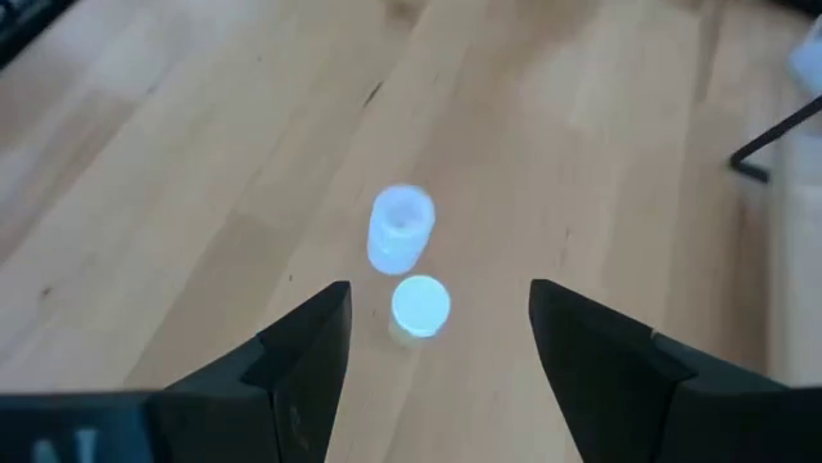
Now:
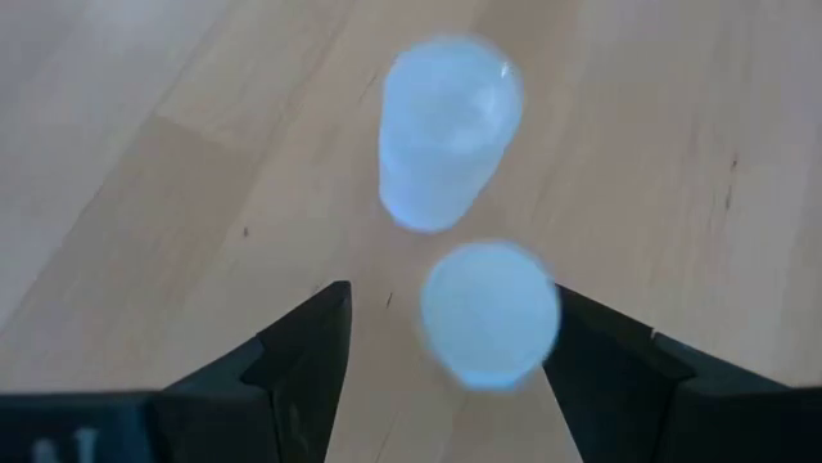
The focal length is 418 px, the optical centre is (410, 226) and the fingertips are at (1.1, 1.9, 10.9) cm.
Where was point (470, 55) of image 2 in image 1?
[409, 194]
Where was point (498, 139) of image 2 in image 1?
[423, 230]
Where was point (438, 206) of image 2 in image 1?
[398, 260]
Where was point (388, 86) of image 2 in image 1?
[375, 204]
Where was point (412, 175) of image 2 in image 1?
[386, 246]
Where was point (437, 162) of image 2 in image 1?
[396, 241]
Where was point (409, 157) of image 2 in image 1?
[384, 238]
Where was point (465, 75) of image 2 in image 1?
[408, 203]
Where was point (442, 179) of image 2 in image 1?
[399, 247]
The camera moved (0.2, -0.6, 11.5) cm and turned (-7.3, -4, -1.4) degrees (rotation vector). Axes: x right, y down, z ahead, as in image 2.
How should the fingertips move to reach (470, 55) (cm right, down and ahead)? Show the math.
Same point in image 1: (409, 194)
Lens distortion: small
Without the rotation = (409, 194) rotated by (7.3, 4, 1.4) degrees = (440, 140)
Disparity in y = 140 − 55 = 85 px
Pixels from centre = 140 − 226 = -86 px
Depth = (focal length × move down − pixels from centre × move ahead) / disparity = (418 × (-0.6) − (-86) × 11.5) / 85 = (-250.8 − (-989)) / 85 = 738.2 / 85 = 8.7 cm
Right of the camera = (x − centre x) × depth / focal length = (470 − 410) × 8.7 / 418 = 1.2 cm
Down from the camera = (y − centre y) × depth / focal length = (55 − 226) × 8.7 / 418 = -3.6 cm
From the fingertips = (right, down, depth) − fingertips = (1.2, -3.6, 8.7) − (1.1, 1.9, 10.9) = (0.1, -5.5, -2.2) cm
Between the fingers? no
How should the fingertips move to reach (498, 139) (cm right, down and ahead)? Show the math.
Same point in image 1: (423, 230)
Lens distortion: small
Without the rotation = (423, 230) rotated by (7.3, 4, 1.4) degrees = (453, 177)
Disparity in x = 453 − 498 = -45 px
Pixels from centre = 453 − 410 = 43 px
Depth = (focal length × move right − pixels from centre × move ahead) / disparity = (418 × 0.2 − 43 × 11.5) / (-45) = (83.6 − 494.5) / (-45) = -410.9 / (-45) = 9.1 cm
Right of the camera = (x − centre x) × depth / focal length = (498 − 410) × 9.1 / 418 = 1.9 cm
Down from the camera = (y − centre y) × depth / focal length = (139 − 226) × 9.1 / 418 = -1.9 cm
From the fingertips = (right, down, depth) − fingertips = (1.9, -1.9, 9.1) − (1.1, 1.9, 10.9) = (0.8, -3.8, -1.8) cm
Between the fingers? no
